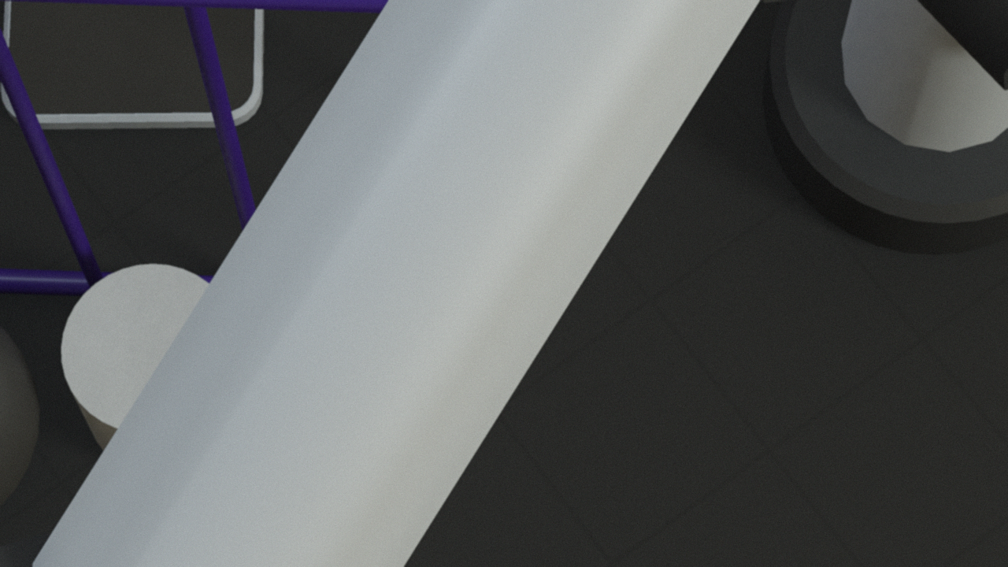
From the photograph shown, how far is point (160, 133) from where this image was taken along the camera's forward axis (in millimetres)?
890

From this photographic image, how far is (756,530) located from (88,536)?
36.4 centimetres

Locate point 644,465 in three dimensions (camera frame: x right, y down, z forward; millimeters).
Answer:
(39, 51, 858)

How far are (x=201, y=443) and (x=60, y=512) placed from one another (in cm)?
35.3

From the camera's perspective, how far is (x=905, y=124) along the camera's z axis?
0.838 m

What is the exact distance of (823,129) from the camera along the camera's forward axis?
0.851 meters

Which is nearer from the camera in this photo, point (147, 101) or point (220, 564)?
point (220, 564)

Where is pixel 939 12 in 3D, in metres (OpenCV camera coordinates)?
(0.105, -0.065, 0.739)

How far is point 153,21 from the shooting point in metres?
0.892

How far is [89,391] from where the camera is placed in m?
0.815

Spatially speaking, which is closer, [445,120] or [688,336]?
[445,120]

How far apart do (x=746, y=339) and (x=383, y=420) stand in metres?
0.369

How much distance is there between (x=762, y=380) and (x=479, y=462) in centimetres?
8.3

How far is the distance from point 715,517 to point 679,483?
1.4 cm

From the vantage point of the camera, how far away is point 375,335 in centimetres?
50.9

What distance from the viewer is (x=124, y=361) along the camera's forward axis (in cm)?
81.7

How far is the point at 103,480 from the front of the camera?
1.712 ft

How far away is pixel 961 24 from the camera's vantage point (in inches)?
28.79

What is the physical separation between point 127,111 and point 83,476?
0.107 meters

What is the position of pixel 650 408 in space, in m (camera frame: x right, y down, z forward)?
(0.041, 0.035, 0.863)

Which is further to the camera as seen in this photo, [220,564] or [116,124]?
[116,124]
